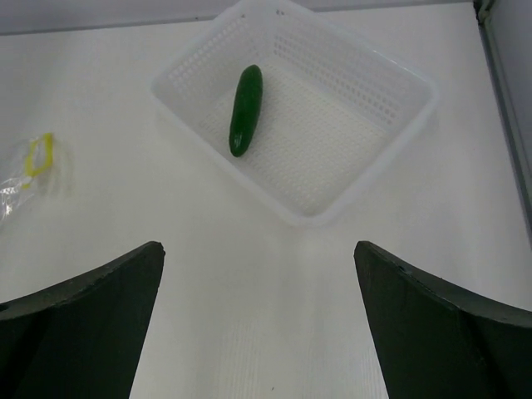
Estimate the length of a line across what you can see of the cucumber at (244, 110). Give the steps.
True size ~ 4.1 cm
Endpoints: (233, 109), (260, 113)
Apparent size = sqrt((260 - 233)**2 + (113 - 109)**2) = 27 px
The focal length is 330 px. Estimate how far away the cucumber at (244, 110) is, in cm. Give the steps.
Distance from the camera = focal length * true size / apparent size = 330 * 4.1 / 27 = 50.1 cm
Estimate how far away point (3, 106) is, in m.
0.648
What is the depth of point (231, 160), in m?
0.516
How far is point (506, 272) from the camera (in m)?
0.400
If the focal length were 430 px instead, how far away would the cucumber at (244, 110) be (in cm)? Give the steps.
Distance from the camera = focal length * true size / apparent size = 430 * 4.1 / 27 = 65.3 cm
